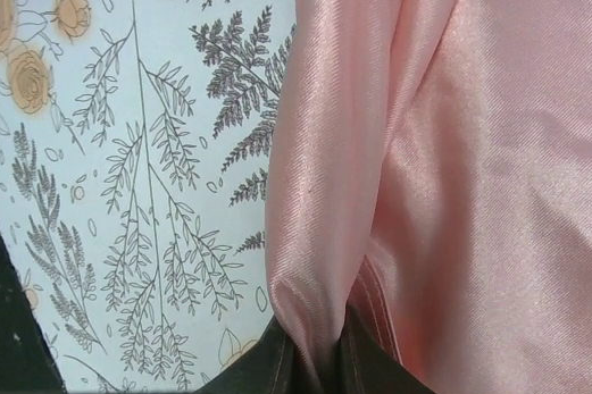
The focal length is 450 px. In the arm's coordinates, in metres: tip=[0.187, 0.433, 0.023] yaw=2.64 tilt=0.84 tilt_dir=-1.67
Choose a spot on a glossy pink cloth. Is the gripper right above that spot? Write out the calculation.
Glossy pink cloth: at (478, 157)
Where the gripper would land: (327, 312)
Gap right in the picture ≈ 0.049 m
Gap up in the picture ≈ 0.051 m
Picture right, in the arm's axes = (cos(yaw), sin(yaw)) = (cos(2.64), sin(2.64)) = (-0.877, 0.481)
Picture up, in the arm's axes = (-sin(yaw), cos(yaw)) = (-0.481, -0.877)
Move = gap right · picture right + gap up · picture up = 0.049 · (-0.877, 0.481) + 0.051 · (-0.481, -0.877) = (-0.068, -0.021) m
New position = tip + move = (0.187, 0.433) + (-0.068, -0.021) = (0.119, 0.412) m
Length of the move = √((-0.068)² + (-0.021)²) = 0.071 m
Lined up (within 0.02 m)? 0.071 ≥ 0.02, so no
